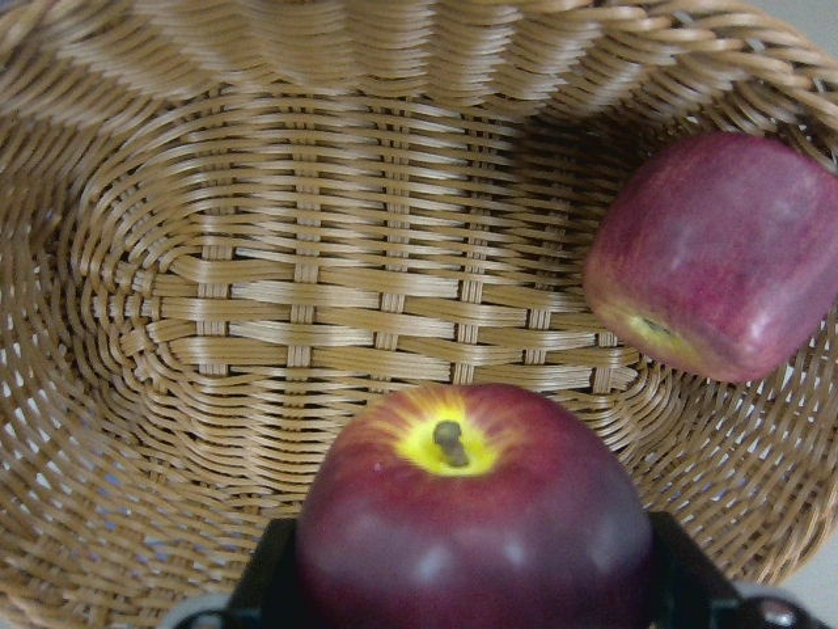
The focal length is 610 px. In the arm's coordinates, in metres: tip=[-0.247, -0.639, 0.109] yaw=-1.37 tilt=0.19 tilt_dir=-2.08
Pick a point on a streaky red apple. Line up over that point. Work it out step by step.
Streaky red apple: pixel (719, 256)
Where the gripper would land: (418, 404)
Error right in the picture ≈ 0.084 m
Error up in the picture ≈ 0.068 m
Picture right, in the arm's axes = (cos(yaw), sin(yaw)) = (cos(-1.37), sin(-1.37)) = (0.199, -0.980)
Picture up, in the arm's axes = (-sin(yaw), cos(yaw)) = (0.980, 0.199)
Move = error right × picture right + error up × picture up = 0.084 × (0.199, -0.980) + 0.068 × (0.980, 0.199) = (0.083, -0.069) m
New position = tip + move = (-0.247, -0.639) + (0.083, -0.069) = (-0.164, -0.708) m
Distance to move = √(0.083² + (-0.069)²) = 0.108 m
Lined up before moving (within 0.02 m)? 0.108 ≥ 0.02, so no
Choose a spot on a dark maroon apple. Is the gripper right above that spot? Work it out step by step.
Dark maroon apple: pixel (472, 518)
Where the gripper would land: (418, 404)
Error right in the picture ≈ -0.005 m, after correcting for the viewing angle (in raw pixels, the point is right of the landing spot)
Error up in the picture ≈ 0.026 m, after correcting for the viewing angle (in raw pixels, the point is below the landing spot)
Picture right, in the arm's axes = (cos(yaw), sin(yaw)) = (cos(-1.37), sin(-1.37)) = (0.199, -0.980)
Picture up, in the arm's axes = (-sin(yaw), cos(yaw)) = (0.980, 0.199)
Move = error right × picture right + error up × picture up = -0.005 × (0.199, -0.980) + 0.026 × (0.980, 0.199) = (0.024, 0.010) m
New position = tip + move = (-0.247, -0.639) + (0.024, 0.010) = (-0.223, -0.629) m
Distance to move = √(0.024² + 0.010²) = 0.026 m
Lined up (within 0.02 m)? 0.026 ≥ 0.02, so no
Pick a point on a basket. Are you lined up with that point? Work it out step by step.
Basket: pixel (263, 302)
Where the gripper would land: (418, 404)
Error right in the picture ≈ -0.059 m
Error up in the picture ≈ 0.048 m
Picture right, in the arm's axes = (cos(yaw), sin(yaw)) = (cos(-1.37), sin(-1.37)) = (0.199, -0.980)
Picture up, in the arm's axes = (-sin(yaw), cos(yaw)) = (0.980, 0.199)
Move = error right × picture right + error up × picture up = -0.059 × (0.199, -0.980) + 0.048 × (0.980, 0.199) = (0.035, 0.067) m
New position = tip + move = (-0.247, -0.639) + (0.035, 0.067) = (-0.212, -0.572) m
Distance to move = √(0.035² + 0.067²) = 0.076 m
Lined up (within 0.02 m)? 0.076 ≥ 0.02, so no
